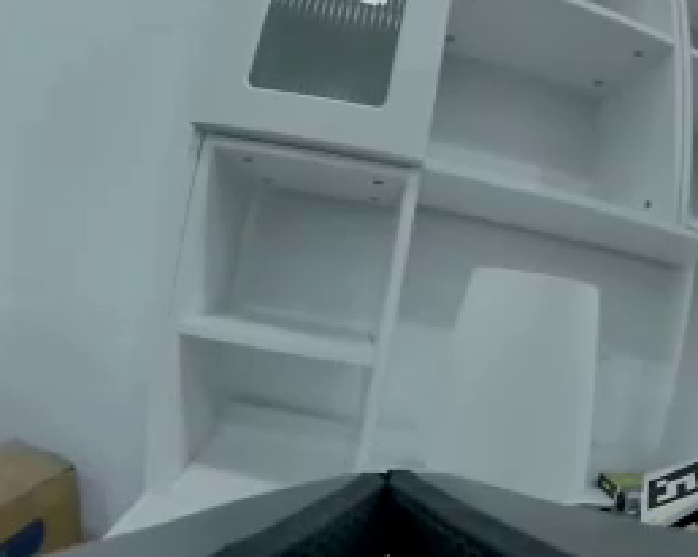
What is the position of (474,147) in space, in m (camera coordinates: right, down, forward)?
(0.248, -0.265, 0.771)

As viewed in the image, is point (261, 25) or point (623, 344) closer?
point (261, 25)

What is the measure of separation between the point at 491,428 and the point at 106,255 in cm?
76.0

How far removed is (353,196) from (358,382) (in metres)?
0.350

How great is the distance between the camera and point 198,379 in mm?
625

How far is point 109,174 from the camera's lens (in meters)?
0.749

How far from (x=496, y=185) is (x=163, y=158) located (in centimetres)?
61.1

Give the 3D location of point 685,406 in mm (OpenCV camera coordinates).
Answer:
(755, 291, 720)

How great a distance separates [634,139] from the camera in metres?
0.624

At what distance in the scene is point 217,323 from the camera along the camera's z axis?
57.9cm

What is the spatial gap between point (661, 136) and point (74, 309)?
113.1cm

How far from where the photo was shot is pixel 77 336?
2.473 feet

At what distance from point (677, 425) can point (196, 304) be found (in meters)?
1.027

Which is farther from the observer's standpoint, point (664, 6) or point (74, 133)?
point (74, 133)

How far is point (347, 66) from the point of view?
0.503 m

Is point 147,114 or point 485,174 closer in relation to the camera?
point 485,174

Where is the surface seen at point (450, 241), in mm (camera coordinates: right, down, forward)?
(195, -72, 768)

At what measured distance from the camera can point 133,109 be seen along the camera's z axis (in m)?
0.747

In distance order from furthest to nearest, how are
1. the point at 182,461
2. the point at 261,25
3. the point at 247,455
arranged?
the point at 247,455
the point at 182,461
the point at 261,25

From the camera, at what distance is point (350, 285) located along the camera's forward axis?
761 mm

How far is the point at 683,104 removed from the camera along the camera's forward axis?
513 millimetres

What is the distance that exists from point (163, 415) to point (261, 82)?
466 millimetres

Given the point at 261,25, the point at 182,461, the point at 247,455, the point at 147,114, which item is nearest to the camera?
the point at 261,25
